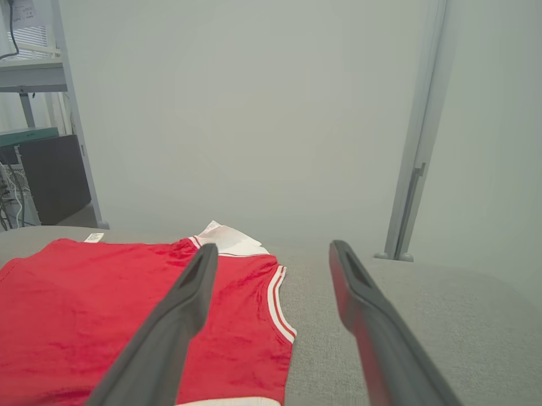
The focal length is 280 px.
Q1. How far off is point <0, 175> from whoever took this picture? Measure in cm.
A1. 138.4

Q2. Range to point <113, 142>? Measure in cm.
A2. 88.0

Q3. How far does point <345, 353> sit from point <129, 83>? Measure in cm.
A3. 87.0

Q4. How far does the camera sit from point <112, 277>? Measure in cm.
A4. 40.2

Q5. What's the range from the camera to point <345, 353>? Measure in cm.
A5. 28.6

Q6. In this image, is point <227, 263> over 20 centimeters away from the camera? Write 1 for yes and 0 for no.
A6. 1

